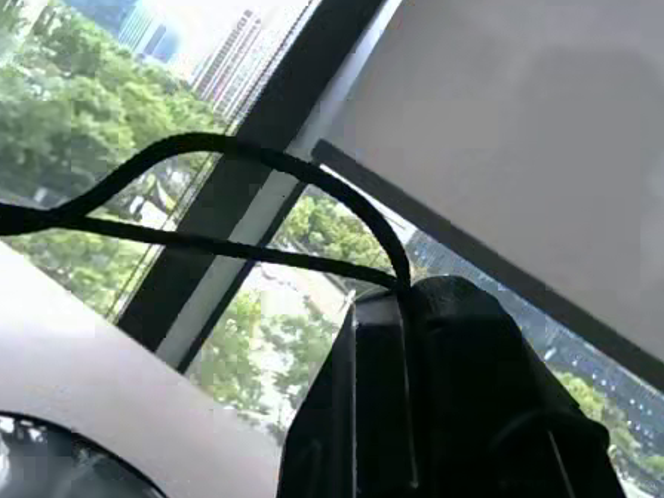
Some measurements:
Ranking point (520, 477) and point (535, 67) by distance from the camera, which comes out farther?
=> point (535, 67)
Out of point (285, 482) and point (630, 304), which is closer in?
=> point (285, 482)
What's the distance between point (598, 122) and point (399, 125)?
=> 20.3 centimeters
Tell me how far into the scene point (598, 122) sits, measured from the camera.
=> 58.8 centimeters
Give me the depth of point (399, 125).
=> 63.9 centimeters
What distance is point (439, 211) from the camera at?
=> 62.6 centimeters
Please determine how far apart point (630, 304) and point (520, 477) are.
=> 59.2 centimeters
